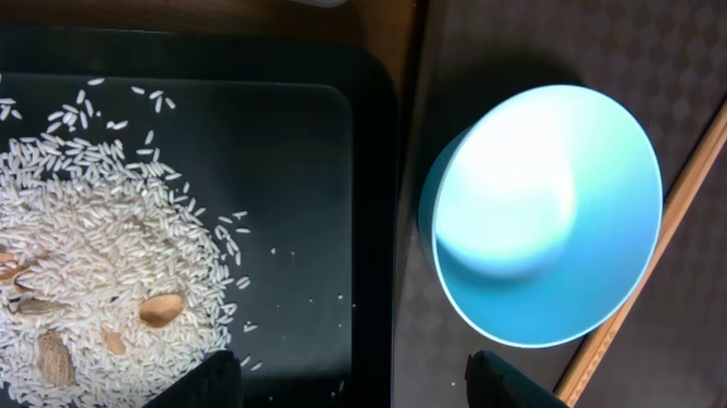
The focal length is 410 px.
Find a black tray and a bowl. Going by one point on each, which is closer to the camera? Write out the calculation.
Black tray: pixel (277, 134), depth ≈ 19.5 cm
Bowl: pixel (541, 203), depth ≈ 23.2 cm
Comparison: 19.5 < 23.2
Answer: black tray
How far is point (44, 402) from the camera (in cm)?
19.0
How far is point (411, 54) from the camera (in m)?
0.205
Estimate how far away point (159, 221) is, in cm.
18.6
